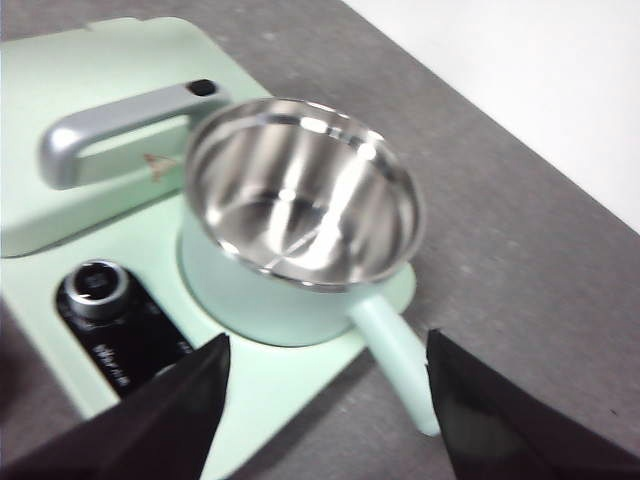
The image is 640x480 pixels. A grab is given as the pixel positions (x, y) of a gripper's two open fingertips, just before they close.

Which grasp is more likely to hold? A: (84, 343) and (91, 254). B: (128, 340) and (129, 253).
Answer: A

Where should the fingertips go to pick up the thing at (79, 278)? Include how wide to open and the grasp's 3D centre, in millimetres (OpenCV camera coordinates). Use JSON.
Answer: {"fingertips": [[99, 336], [111, 258]], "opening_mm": 55, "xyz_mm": [-141, 36, 288]}

